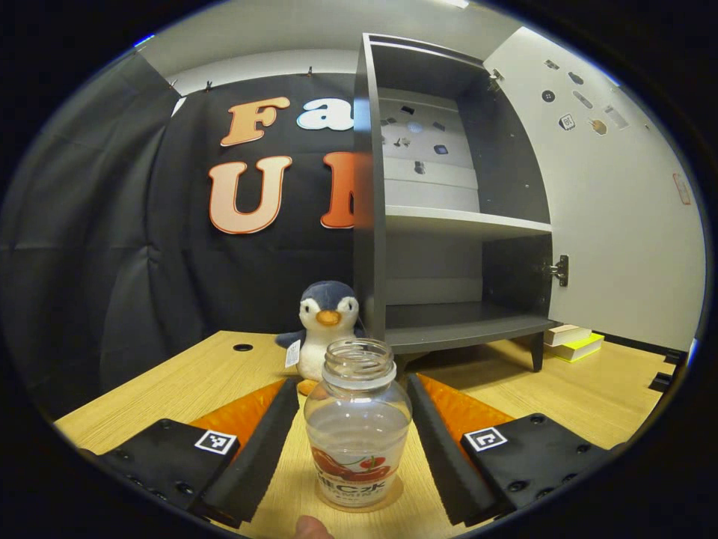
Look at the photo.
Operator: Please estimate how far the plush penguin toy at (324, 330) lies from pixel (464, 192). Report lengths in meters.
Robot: 0.601 meters
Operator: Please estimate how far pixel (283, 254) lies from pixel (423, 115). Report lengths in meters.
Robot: 0.751 meters
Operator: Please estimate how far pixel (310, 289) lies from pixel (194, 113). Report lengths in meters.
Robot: 1.201 meters
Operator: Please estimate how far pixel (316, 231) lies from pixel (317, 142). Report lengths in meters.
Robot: 0.411 meters
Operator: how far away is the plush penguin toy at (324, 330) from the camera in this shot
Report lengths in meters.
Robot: 0.392 meters
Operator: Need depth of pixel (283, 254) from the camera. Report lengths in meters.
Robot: 0.794 meters
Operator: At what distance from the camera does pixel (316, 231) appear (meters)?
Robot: 0.796 meters
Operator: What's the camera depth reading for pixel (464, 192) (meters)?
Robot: 0.650 meters
